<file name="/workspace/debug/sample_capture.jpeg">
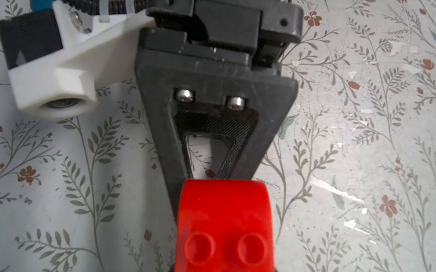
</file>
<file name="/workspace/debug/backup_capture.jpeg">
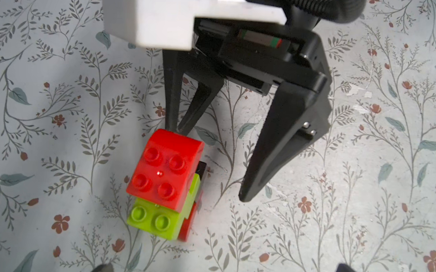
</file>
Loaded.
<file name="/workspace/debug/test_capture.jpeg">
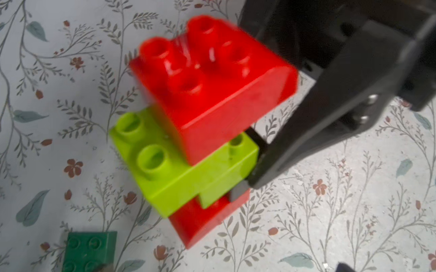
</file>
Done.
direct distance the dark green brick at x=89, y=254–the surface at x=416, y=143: 330 millimetres.
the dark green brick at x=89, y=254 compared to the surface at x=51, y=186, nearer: The dark green brick at x=89, y=254.
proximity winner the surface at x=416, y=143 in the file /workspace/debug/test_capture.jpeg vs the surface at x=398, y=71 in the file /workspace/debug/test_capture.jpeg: The surface at x=398, y=71 in the file /workspace/debug/test_capture.jpeg.
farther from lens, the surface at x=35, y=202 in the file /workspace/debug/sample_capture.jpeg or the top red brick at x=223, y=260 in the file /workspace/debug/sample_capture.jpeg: The surface at x=35, y=202 in the file /workspace/debug/sample_capture.jpeg.
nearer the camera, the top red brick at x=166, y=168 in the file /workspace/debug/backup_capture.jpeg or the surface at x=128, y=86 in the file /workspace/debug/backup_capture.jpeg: The top red brick at x=166, y=168 in the file /workspace/debug/backup_capture.jpeg.
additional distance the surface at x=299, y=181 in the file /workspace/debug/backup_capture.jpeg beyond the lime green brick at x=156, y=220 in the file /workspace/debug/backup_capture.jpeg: 95 millimetres.
